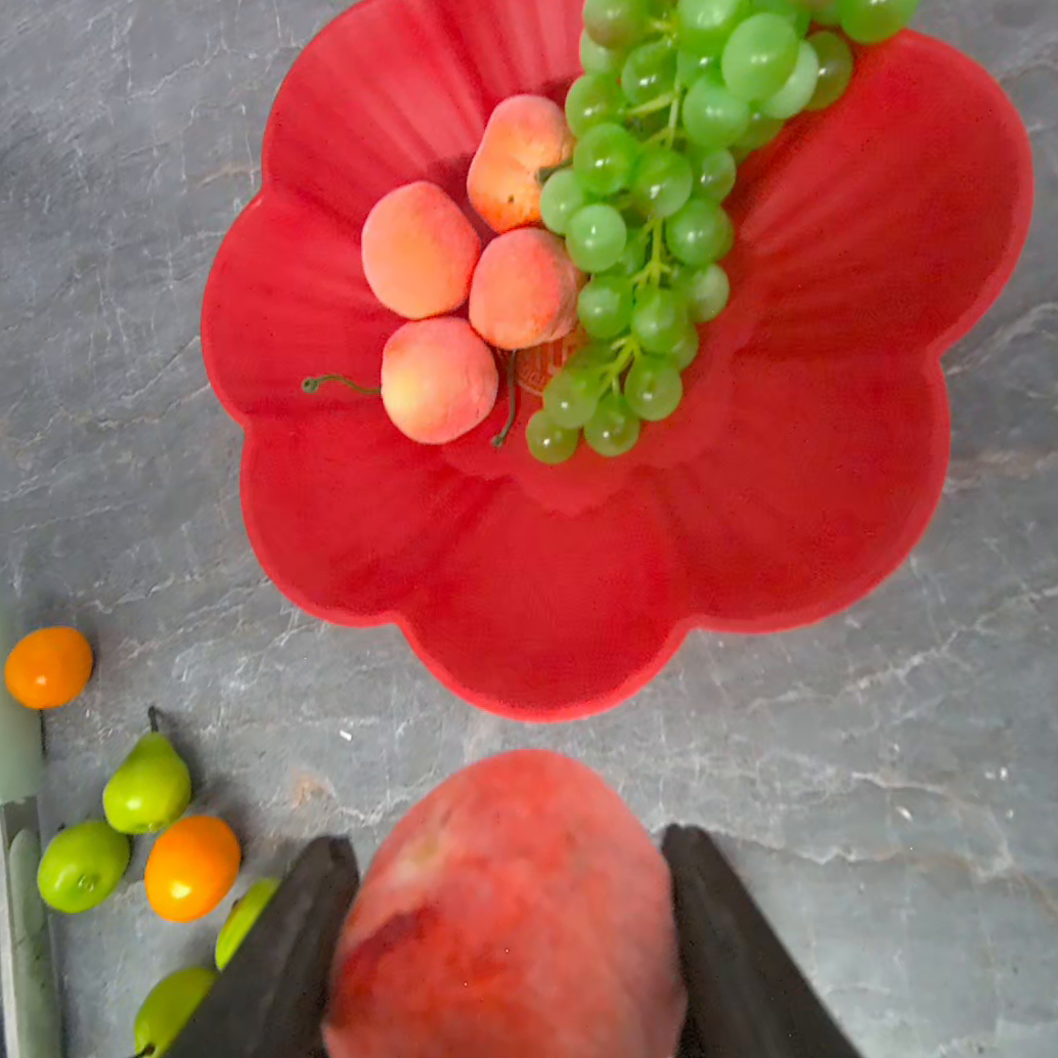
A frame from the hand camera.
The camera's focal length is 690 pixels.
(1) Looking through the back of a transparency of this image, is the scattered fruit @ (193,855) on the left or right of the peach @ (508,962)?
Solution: right
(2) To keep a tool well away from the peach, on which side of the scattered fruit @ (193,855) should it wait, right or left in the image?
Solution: left
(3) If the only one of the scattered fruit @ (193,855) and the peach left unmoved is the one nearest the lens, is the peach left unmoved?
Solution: yes
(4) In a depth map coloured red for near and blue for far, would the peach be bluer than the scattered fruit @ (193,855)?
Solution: no
